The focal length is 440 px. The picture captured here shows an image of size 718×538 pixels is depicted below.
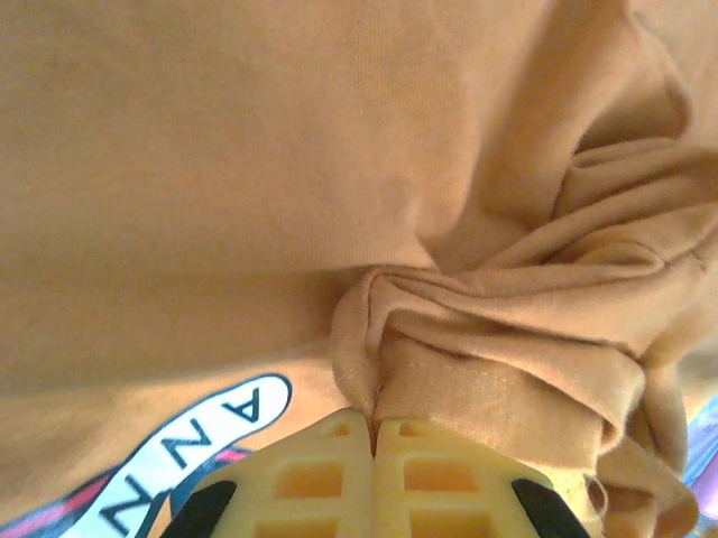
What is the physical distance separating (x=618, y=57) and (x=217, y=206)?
8.3 centimetres

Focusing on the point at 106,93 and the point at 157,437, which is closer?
the point at 106,93

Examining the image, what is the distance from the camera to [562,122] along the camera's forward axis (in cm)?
9.1

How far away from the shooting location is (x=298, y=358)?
0.110 metres

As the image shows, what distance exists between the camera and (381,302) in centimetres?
9.0

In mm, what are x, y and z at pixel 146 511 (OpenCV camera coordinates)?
(-49, 54, 98)

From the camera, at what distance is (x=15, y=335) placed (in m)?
0.073

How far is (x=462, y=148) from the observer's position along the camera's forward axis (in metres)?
0.088

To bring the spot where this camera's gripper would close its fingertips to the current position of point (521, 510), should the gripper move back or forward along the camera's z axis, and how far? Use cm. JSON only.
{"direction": "back", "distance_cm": 3.8}

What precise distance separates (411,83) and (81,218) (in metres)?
0.062

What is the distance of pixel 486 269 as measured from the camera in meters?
0.101

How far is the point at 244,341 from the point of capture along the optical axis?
3.86 inches

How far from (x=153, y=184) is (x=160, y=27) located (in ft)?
0.079

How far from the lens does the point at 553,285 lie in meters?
0.091

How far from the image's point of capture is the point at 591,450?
0.090m

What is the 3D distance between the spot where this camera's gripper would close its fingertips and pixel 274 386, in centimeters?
2.9

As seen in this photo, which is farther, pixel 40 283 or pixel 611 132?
pixel 611 132

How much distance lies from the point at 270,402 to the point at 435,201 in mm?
65

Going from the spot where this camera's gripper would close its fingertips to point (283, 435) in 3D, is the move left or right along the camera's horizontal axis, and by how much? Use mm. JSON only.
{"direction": "left", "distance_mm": 24}

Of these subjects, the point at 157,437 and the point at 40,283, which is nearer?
the point at 40,283

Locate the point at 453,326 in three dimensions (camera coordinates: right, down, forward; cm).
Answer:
(1.9, 1.2, 9.3)

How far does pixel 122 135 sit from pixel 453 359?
73 mm

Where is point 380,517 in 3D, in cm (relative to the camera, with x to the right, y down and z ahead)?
(0.2, 3.1, 5.5)

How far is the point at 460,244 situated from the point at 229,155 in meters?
0.054

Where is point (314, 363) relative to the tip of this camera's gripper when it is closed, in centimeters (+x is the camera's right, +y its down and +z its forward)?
(-1.4, -1.1, 2.0)
